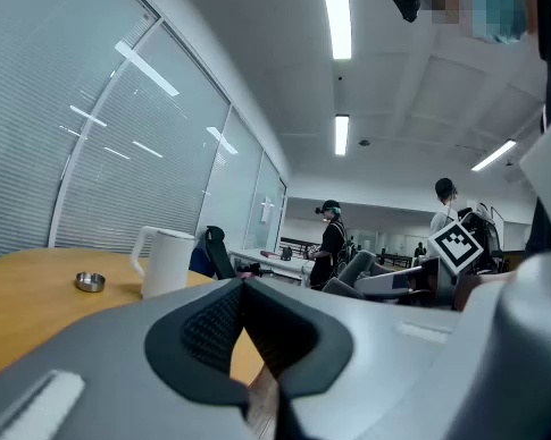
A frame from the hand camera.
[INFO] the spot at (143,106) range from camera (feet): 2
[INFO] the spot at (286,134) range from camera (feet): 11
[INFO] the spot at (261,170) range from camera (feet): 9
[INFO] the spot at (197,202) range from camera (feet): 5
[INFO] the spot at (370,222) range from camera (feet): 15
[INFO] the spot at (270,188) range from camera (feet): 10
